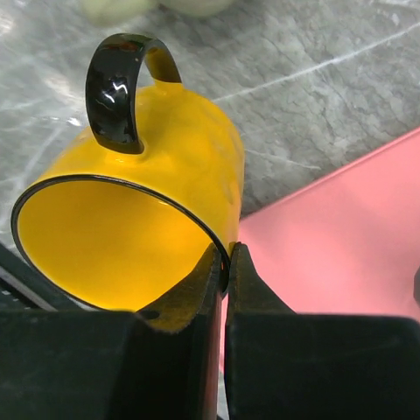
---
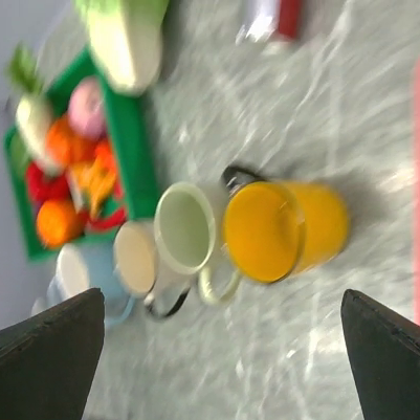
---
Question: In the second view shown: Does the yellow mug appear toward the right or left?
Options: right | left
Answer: right

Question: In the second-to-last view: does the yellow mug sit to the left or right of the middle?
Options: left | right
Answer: left

